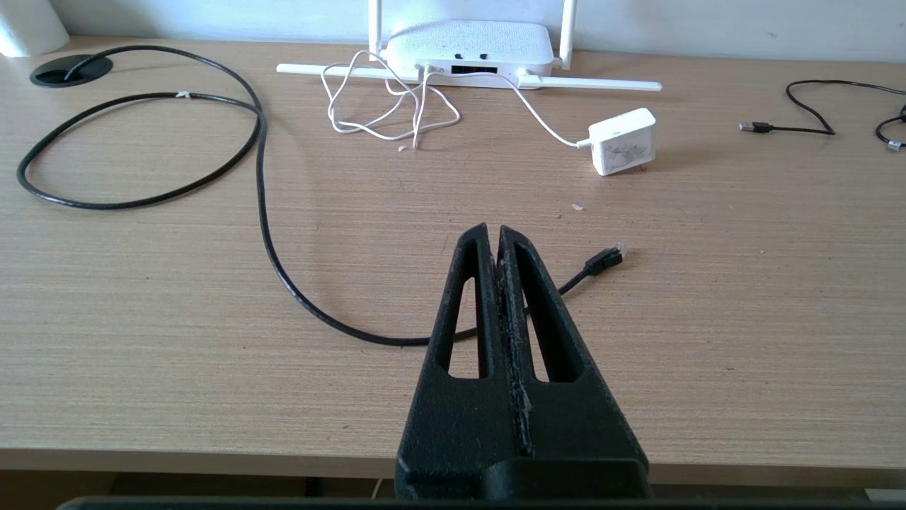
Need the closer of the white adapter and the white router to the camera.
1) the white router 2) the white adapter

2)

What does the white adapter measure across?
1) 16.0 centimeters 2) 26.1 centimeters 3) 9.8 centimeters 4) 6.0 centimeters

4)

